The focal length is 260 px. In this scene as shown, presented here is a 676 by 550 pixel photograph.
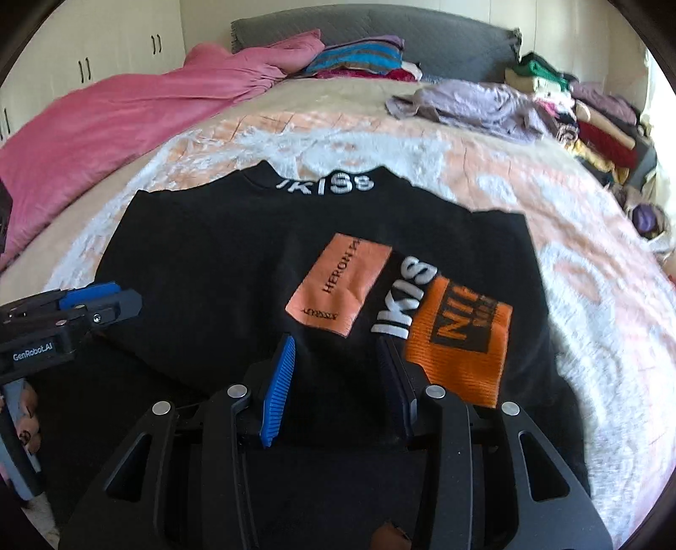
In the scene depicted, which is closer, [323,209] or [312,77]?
[323,209]

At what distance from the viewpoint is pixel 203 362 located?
11.5 centimetres

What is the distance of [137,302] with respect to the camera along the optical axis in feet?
0.425

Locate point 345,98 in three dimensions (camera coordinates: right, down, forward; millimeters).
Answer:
(30, -547, 654)

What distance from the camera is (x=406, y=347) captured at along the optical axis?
0.390 feet

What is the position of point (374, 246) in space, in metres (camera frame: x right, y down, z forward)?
(0.025, -0.020, 0.165)

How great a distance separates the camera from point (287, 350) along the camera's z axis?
10.5cm

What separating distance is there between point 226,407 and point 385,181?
0.751 feet

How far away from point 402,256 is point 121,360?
0.197m

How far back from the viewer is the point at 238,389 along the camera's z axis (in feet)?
0.247

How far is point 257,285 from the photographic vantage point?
14.5cm

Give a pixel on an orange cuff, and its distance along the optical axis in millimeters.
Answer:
(460, 346), 113 millimeters

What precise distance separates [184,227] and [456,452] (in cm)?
22.3

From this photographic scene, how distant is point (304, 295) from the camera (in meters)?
0.143

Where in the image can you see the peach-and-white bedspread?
(592, 279)

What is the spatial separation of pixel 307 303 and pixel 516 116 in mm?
742

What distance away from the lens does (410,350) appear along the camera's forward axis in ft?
0.387

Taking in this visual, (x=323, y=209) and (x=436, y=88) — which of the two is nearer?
(x=323, y=209)

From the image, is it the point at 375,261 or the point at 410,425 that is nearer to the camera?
the point at 410,425
